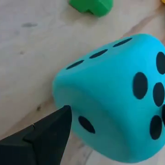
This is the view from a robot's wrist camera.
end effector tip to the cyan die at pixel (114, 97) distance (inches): 1.1
